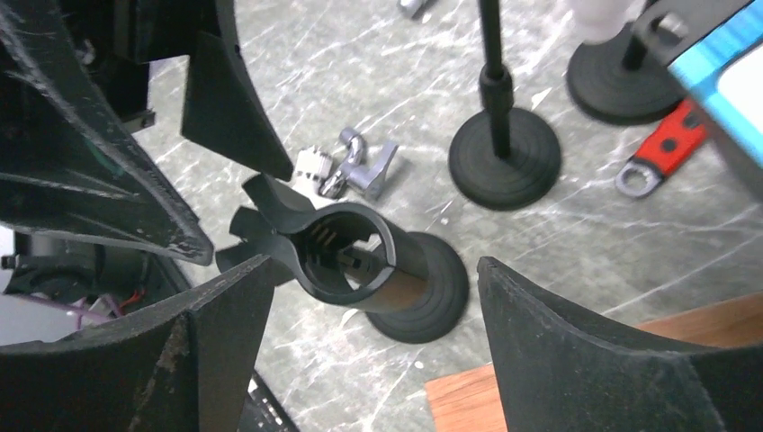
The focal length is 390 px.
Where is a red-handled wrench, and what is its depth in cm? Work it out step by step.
Pixel: (679, 135)
Edges: (647, 138), (677, 168)
Size in pixels = √((677 - 647)² + (168 - 138)²) = 42 px
Actual size ≈ 3.6 cm
Depth = focal length × actual size / size in pixels = 390 × 3.6 / 42 = 33.4 cm
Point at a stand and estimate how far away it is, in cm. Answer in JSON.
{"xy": [504, 157], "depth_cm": 37.8}
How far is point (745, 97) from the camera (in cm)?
10.8
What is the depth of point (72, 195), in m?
0.16
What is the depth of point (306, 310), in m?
0.42
